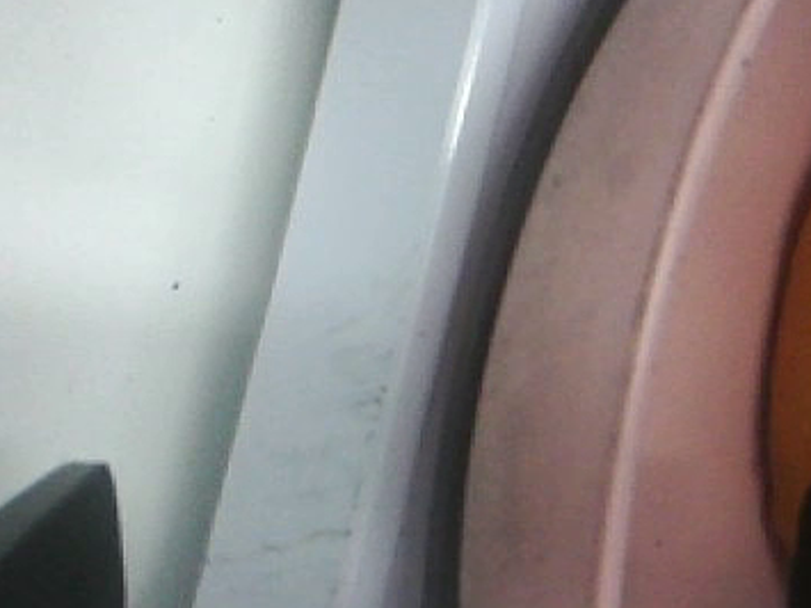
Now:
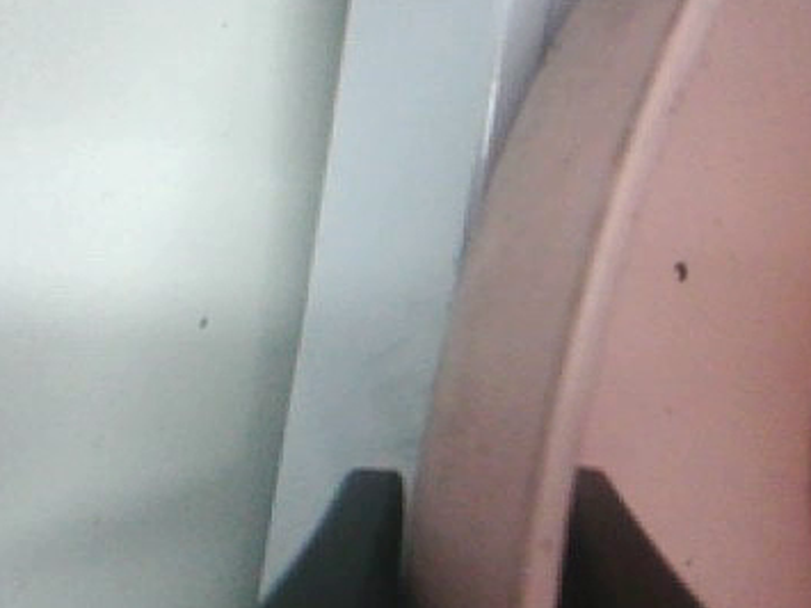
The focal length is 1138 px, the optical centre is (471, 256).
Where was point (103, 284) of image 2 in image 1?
[90, 244]
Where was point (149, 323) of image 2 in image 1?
[127, 283]
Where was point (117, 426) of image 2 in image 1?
[90, 374]
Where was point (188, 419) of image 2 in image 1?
[153, 373]
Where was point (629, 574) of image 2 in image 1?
on the gripper
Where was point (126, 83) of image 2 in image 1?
[127, 64]
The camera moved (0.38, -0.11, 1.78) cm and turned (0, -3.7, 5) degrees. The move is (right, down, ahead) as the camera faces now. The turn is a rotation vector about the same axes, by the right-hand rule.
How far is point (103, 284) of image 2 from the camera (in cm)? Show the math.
Match in image 1: (90, 244)
Lens distortion: small
Without the rotation = (90, 244) rotated by (0, 3.7, -5) degrees = (170, 274)
Disparity in x = 170 - 103 = 67 px
Pixels from centre = 170 - 471 = -301 px
Depth = (focal length * move right - pixels from centre * move ahead) / disparity = (1138 * 0.38 - (-301) * 1.78) / 67 = (432.44 - (-535.78)) / 67 = 968.22 / 67 = 14.5 cm
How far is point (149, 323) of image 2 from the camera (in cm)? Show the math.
Match in image 1: (127, 283)
Lens distortion: small
Without the rotation = (127, 283) rotated by (0, 3.7, -5) degrees = (209, 309)
Disparity in x = 209 - 149 = 60 px
Pixels from centre = 209 - 471 = -262 px
Depth = (focal length * move right - pixels from centre * move ahead) / disparity = (1138 * 0.38 - (-262) * 1.78) / 60 = (432.44 - (-466.36)) / 60 = 898.8 / 60 = 15.0 cm
